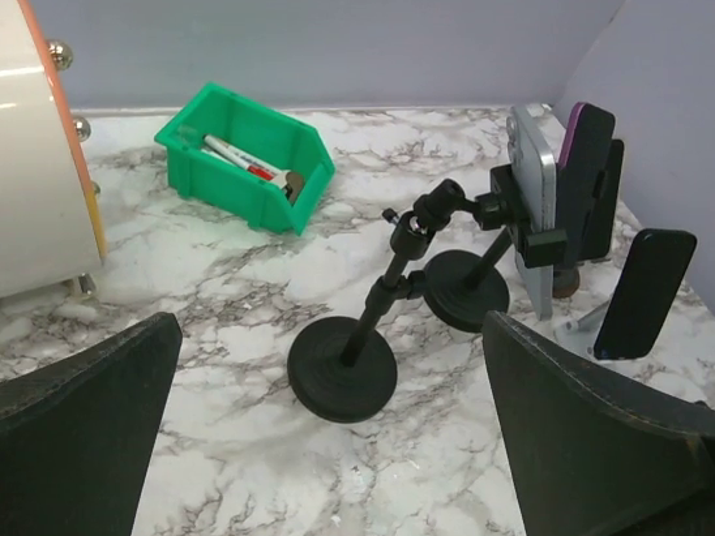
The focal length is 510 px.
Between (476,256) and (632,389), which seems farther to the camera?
(476,256)

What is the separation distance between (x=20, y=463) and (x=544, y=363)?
9.4cm

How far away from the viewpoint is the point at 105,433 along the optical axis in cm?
10.5

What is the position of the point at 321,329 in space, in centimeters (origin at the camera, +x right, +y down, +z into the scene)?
(-3.7, 6.3, 52.6)

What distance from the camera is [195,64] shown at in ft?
2.111

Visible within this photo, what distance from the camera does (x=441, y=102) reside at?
859 mm

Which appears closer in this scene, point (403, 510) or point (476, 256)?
point (403, 510)

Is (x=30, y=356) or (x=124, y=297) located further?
(x=124, y=297)

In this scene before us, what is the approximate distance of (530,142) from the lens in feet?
0.950

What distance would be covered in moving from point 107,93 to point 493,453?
61.8 cm

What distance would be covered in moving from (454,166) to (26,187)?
0.579 m

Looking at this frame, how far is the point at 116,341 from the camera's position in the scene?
118 millimetres

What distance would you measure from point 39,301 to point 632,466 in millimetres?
528

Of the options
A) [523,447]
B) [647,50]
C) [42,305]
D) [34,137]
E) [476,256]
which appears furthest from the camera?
[647,50]

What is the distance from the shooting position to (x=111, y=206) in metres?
0.560

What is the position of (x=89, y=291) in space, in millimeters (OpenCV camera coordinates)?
(-258, 23, 487)

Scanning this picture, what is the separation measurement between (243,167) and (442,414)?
37.1 centimetres

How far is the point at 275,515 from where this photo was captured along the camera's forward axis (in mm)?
430

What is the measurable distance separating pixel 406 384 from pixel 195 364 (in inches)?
8.39

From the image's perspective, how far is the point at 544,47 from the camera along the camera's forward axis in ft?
2.753

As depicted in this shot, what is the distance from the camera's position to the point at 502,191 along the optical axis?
1.106 feet

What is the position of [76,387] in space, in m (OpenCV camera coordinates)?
(-0.052, 0.022, 0.094)

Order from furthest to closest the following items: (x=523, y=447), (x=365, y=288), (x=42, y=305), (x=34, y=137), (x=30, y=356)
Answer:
(x=365, y=288)
(x=42, y=305)
(x=30, y=356)
(x=34, y=137)
(x=523, y=447)
